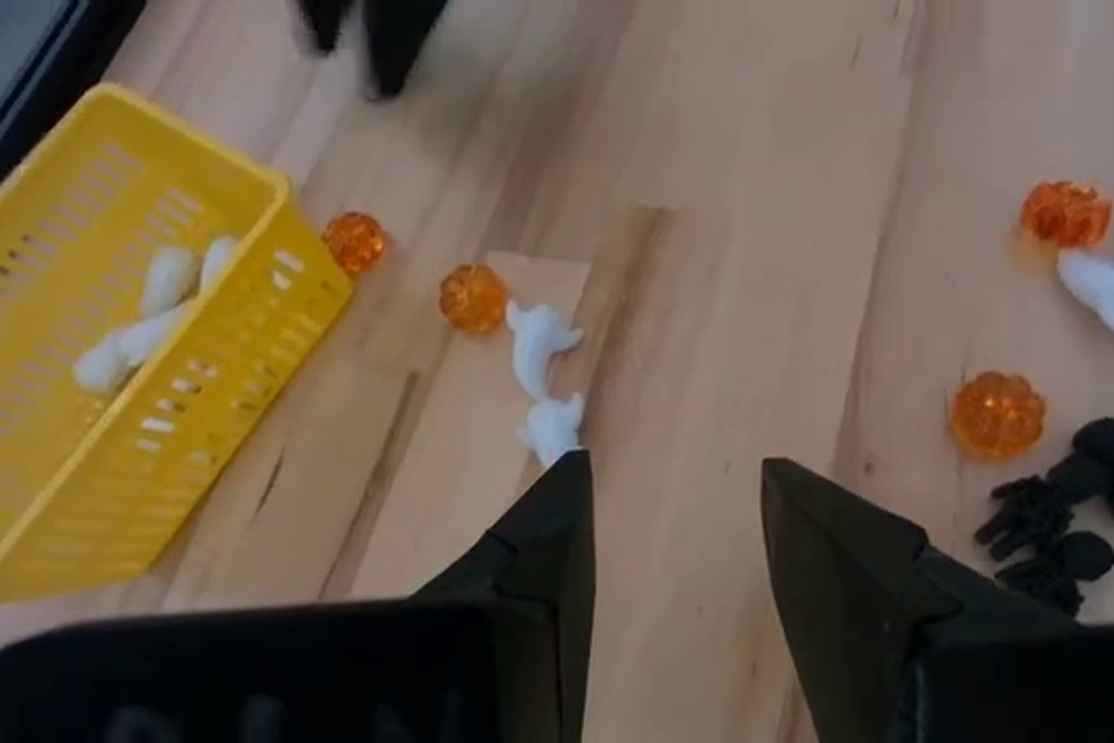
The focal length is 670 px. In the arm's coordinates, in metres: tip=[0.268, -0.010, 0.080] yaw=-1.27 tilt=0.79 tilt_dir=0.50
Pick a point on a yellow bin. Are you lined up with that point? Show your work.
Yellow bin: at (104, 465)
Spot straight below the gripper: (748, 569)
Gap right in the image ≈ -0.179 m
Gap up in the image ≈ 0.027 m
Image right, in the arm's axes = (cos(yaw), sin(yaw)) = (cos(-1.27), sin(-1.27)) = (0.296, -0.955)
Image up, in the arm's axes = (-sin(yaw), cos(yaw)) = (0.955, 0.296)
Move = gap right * image right + gap up * image up = -0.179 * (0.296, -0.955) + 0.027 * (0.955, 0.296) = (-0.027, 0.179) m
Goal = tip + move = (0.268, -0.010) + (-0.027, 0.179) = (0.241, 0.169) m
Length of the move = sqrt((-0.027)^2 + 0.179^2) = 0.181 m
Lined up (within 0.02 m)? 0.181 >= 0.02, so no
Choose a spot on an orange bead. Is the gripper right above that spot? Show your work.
Orange bead: at (999, 411)
Spot straight below the gripper: (748, 569)
Gap right in the image ≈ 0.069 m
Gap up in the image ≈ 0.036 m
Image right, in the arm's axes = (cos(yaw), sin(yaw)) = (cos(-1.27), sin(-1.27)) = (0.296, -0.955)
Image up, in the arm's axes = (-sin(yaw), cos(yaw)) = (0.955, 0.296)
Move = gap right * image right + gap up * image up = 0.069 * (0.296, -0.955) + 0.036 * (0.955, 0.296) = (0.055, -0.055) m
Goal = tip + move = (0.268, -0.010) + (0.055, -0.055) = (0.323, -0.065) m
Length of the move = sqrt(0.055^2 + (-0.055)^2) = 0.078 m
Lined up (within 0.02 m)? 0.078 >= 0.02, so no
